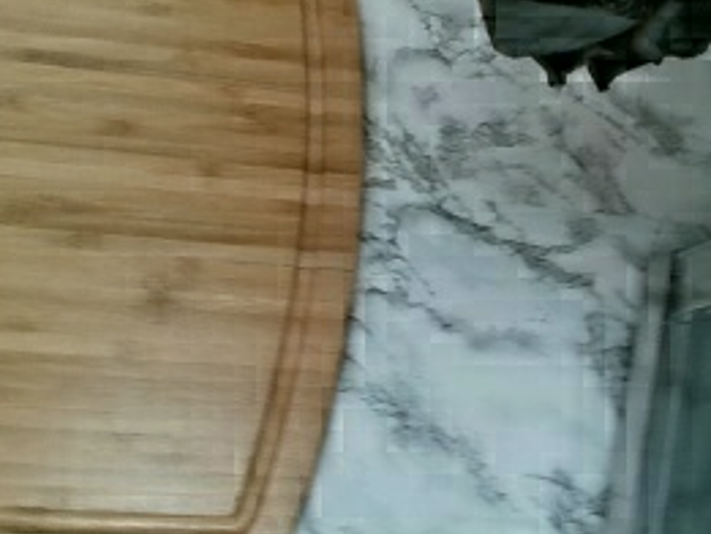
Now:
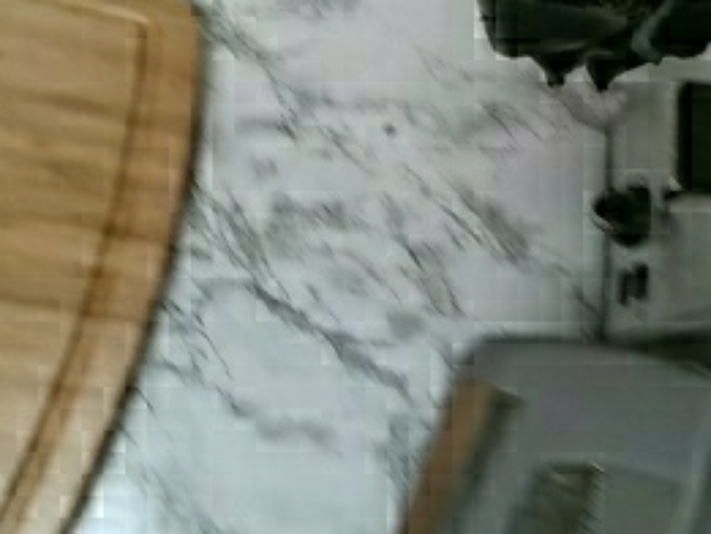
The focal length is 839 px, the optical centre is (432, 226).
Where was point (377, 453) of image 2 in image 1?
[580, 350]
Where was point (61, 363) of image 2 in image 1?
[288, 296]
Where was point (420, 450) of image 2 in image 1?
[618, 344]
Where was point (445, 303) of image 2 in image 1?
[616, 204]
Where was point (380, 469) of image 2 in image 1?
[585, 365]
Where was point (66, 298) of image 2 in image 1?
[282, 235]
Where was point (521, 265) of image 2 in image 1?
[680, 158]
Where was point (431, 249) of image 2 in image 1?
[595, 154]
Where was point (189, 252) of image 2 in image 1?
[373, 183]
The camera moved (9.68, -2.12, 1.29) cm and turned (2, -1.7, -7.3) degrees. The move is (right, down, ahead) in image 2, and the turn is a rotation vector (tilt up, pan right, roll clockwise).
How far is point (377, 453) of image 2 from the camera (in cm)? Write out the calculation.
In image 1: (580, 350)
Lens distortion: small
Without the rotation = (580, 350) rotated by (-2, 1.7, 7.3) degrees = (588, 400)
Disparity in x = 588 - 377 = 211 px
Pixels from centre = 588 - 432 = 156 px
Depth = (focal length * move right - pixels from centre * move ahead) / disparity = (839 * 9.68 - 156 * 1.29) / 211 = (8121.52 - 201.24) / 211 = 7920.28 / 211 = 37.5 cm
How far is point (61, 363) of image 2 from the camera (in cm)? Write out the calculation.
In image 1: (288, 296)
Lens distortion: small
Without the rotation = (288, 296) rotated by (-2, 1.7, 7.3) degrees = (303, 308)
Disparity in x = 303 - 61 = 242 px
Pixels from centre = 303 - 432 = -129 px
Depth = (focal length * move right - pixels from centre * move ahead) / disparity = (839 * 9.68 - (-129) * 1.29) / 242 = (8121.52 - (-166.41)) / 242 = 8287.93 / 242 = 34.2 cm
